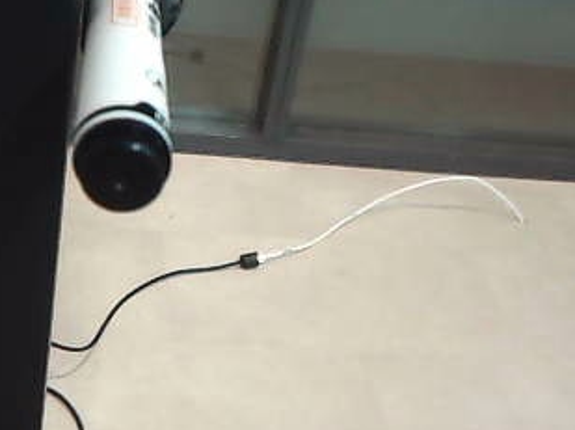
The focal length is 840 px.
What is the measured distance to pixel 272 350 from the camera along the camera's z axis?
1.416 meters

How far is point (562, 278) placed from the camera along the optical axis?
1795 millimetres

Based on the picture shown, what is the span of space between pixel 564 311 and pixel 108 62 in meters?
1.662

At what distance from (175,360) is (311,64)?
2.490ft

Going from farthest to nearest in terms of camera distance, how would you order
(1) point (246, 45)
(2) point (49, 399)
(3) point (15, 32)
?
(1) point (246, 45)
(2) point (49, 399)
(3) point (15, 32)

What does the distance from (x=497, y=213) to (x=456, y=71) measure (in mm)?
328

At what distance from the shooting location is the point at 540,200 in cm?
204.7

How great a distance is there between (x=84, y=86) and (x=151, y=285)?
4.493 feet

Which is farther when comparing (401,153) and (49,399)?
(401,153)

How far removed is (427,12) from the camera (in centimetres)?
179.0

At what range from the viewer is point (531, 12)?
6.013ft

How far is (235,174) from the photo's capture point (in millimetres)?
1859

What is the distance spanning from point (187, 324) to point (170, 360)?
92mm

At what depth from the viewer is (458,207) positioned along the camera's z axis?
1.938 metres

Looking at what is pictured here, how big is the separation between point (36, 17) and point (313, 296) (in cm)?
142.2

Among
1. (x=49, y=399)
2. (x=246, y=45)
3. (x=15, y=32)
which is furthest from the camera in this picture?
(x=246, y=45)

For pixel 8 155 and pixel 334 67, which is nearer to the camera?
pixel 8 155

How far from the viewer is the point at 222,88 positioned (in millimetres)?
1823

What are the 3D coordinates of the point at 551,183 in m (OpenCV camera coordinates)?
(0.624, -0.079, 2.126)

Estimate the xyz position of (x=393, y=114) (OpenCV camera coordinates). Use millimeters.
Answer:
(234, -224, 1920)

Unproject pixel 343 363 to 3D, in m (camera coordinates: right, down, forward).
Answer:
(0.089, 0.244, 1.431)

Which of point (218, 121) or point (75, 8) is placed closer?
point (75, 8)

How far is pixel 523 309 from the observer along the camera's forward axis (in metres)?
1.673
